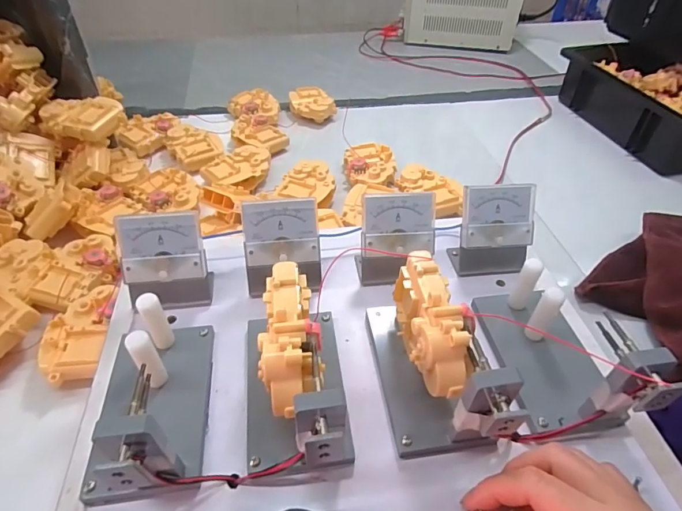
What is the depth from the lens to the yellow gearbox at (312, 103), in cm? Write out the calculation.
Opposite edges: (289, 106), (336, 106)
Physical span parallel to the image plane ≈ 8.4 cm
Span in pixels = 336 - 289 = 47 px
Focal length ≈ 430 px
Distance = focal length · physical span / span in pixels = 430 · 8.4 / 47 = 76.9 cm
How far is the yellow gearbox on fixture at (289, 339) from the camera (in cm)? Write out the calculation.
Opposite edges: (290, 261), (290, 417)
Physical span parallel to the image plane ≈ 10.0 cm
Span in pixels = 417 - 261 = 156 px
Distance = focal length · physical span / span in pixels = 430 · 10.0 / 156 = 27.6 cm
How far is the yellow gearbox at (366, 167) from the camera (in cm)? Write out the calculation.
Opposite edges: (343, 164), (396, 164)
Physical span parallel to the image plane ≈ 7.8 cm
Span in pixels = 396 - 343 = 53 px
Distance = focal length · physical span / span in pixels = 430 · 7.8 / 53 = 63.3 cm
